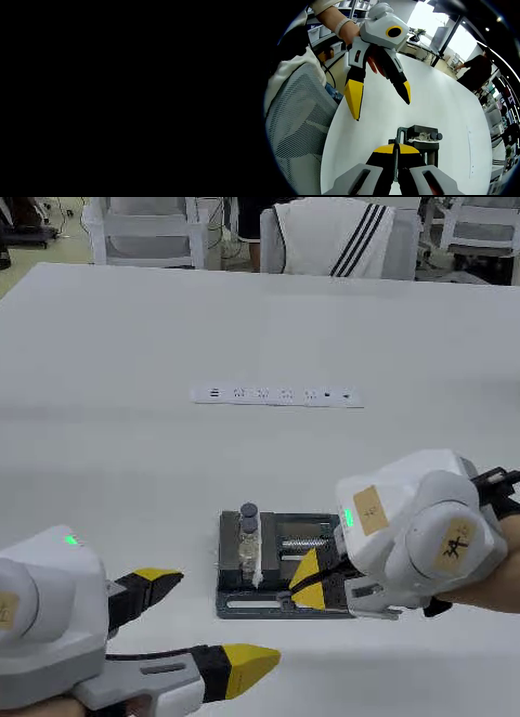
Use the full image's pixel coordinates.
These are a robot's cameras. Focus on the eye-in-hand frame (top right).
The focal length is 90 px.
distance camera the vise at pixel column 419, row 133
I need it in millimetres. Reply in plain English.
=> 195 mm.
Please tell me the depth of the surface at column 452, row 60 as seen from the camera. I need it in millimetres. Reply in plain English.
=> That's 3221 mm.
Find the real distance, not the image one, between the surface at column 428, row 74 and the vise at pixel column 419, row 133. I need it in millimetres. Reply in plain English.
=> 410 mm or so.
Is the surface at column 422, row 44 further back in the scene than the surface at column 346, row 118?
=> Yes.
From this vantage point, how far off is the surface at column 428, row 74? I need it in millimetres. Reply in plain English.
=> 481 mm.
